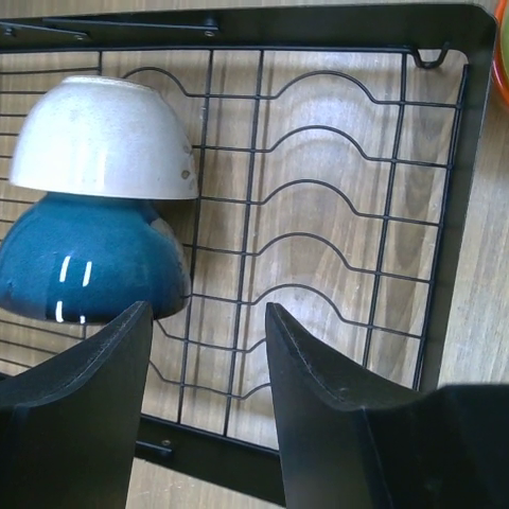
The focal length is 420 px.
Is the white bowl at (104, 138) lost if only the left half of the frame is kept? no
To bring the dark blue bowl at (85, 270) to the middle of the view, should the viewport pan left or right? left
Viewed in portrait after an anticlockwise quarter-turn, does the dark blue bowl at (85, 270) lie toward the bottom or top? bottom
